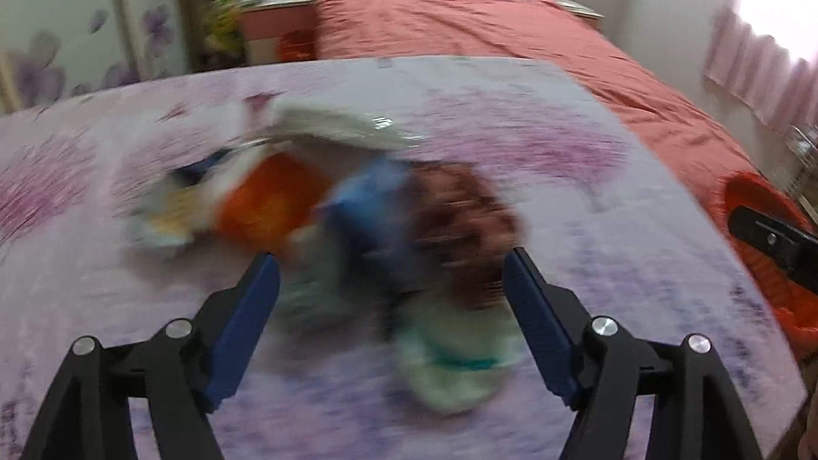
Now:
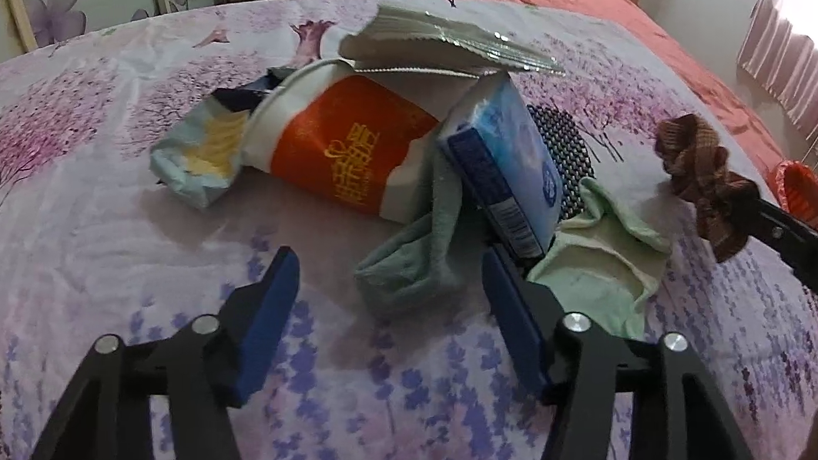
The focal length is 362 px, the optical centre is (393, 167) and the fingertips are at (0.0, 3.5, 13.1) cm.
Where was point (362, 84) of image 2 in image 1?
[285, 160]
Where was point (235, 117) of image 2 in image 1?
[189, 190]
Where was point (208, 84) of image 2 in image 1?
[173, 155]
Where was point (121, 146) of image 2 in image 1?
[106, 209]
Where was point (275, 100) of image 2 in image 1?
[217, 177]
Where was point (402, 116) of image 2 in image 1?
[317, 183]
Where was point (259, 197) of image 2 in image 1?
[212, 251]
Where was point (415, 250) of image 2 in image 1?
[318, 287]
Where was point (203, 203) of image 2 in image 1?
[170, 256]
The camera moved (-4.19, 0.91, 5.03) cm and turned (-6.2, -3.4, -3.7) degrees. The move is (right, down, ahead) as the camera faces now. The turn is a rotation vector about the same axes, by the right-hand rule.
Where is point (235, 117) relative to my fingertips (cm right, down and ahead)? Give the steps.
Same point in image 1: (189, 190)
Lens distortion: too large to triangulate
Depth by eye: about 17.6 cm
Right of the camera: about -8.3 cm
Down from the camera: about -2.6 cm
From the fingertips = (right, down, depth) - fingertips = (-8.3, -2.6, 17.6) - (0.0, 3.5, 13.1) = (-8.3, -6.1, 4.5) cm
Would closing now pinch that exact spot? no
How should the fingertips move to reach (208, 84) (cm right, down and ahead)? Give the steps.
Same point in image 1: (173, 155)
Lens distortion: too large to triangulate
Depth by eye: about 24.9 cm
Right of the camera: about -14.4 cm
Down from the camera: about -6.4 cm
From the fingertips = (right, down, depth) - fingertips = (-14.4, -6.4, 24.9) - (0.0, 3.5, 13.1) = (-14.4, -9.9, 11.8) cm
Would closing now pinch that exact spot? no
